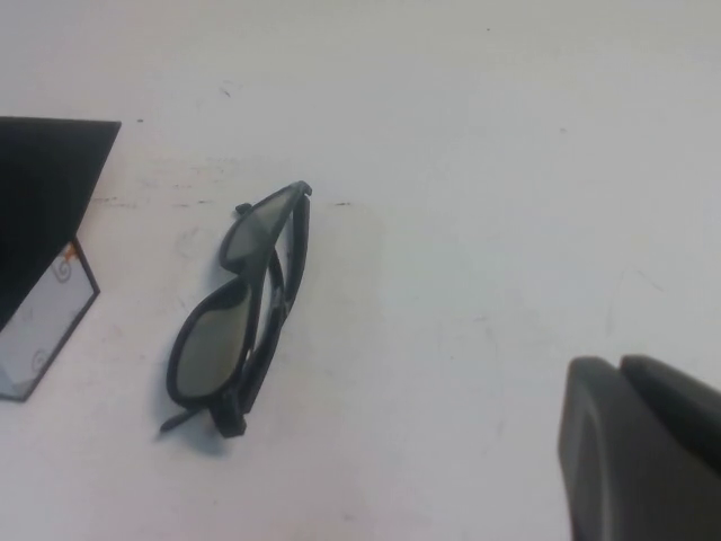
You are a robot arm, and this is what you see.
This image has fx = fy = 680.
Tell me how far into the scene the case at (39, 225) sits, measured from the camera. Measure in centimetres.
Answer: 30.8 centimetres.
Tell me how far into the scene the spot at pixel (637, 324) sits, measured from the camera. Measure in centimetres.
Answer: 30.6 centimetres.
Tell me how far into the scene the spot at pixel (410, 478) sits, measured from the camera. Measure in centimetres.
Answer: 25.5 centimetres.
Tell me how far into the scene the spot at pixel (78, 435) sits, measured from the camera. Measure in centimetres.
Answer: 27.6 centimetres.
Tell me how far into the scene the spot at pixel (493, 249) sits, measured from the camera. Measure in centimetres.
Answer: 34.6 centimetres.
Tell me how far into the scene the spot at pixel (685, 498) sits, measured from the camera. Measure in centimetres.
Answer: 7.3 centimetres.
